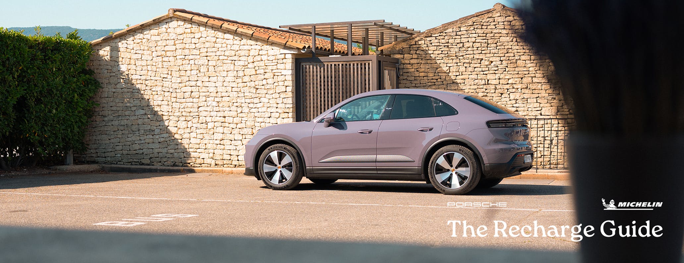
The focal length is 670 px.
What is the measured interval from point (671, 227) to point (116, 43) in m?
15.2

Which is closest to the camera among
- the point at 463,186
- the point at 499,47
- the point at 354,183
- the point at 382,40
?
the point at 463,186

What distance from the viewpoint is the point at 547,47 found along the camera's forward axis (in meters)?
2.38

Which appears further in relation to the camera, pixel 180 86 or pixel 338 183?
pixel 180 86

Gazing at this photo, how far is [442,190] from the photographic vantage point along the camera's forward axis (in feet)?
30.7

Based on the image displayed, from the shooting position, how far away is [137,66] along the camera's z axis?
1566 centimetres

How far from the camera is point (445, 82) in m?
15.2

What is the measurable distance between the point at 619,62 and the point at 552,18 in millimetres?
277

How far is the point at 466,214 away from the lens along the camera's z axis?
24.0 feet

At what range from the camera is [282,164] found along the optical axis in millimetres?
10406

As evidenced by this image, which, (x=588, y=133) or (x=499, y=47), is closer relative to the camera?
(x=588, y=133)

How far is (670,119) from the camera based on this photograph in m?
2.25

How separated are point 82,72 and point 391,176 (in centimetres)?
945

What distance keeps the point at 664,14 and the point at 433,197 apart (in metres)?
7.11

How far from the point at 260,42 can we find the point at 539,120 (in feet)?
20.5

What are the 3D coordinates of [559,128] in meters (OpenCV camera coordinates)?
(0.82, -0.01, 2.50)

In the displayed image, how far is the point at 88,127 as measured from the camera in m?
16.2

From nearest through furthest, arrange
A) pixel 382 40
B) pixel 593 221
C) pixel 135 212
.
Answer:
pixel 593 221
pixel 135 212
pixel 382 40

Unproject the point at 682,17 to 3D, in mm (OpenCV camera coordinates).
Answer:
(1086, -364, 2131)

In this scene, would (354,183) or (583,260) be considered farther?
(354,183)

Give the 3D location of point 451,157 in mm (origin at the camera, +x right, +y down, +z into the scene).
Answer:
(1516, 363, 9281)

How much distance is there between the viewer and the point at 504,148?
29.6ft

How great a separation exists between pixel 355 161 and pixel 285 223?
3.35 meters
